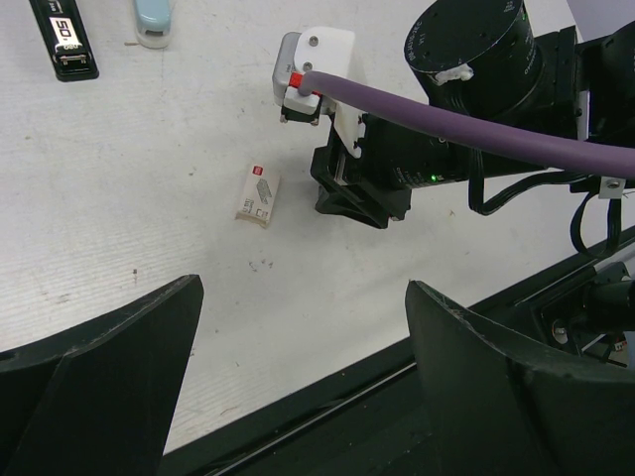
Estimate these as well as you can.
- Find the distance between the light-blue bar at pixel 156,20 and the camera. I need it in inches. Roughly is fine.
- 13in.
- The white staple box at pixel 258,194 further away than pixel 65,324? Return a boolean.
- True
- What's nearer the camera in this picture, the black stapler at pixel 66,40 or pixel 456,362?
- Pixel 456,362.
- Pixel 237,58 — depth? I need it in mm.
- 389mm.
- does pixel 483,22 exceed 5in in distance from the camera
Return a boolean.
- True
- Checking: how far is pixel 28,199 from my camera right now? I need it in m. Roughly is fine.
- 0.30m.
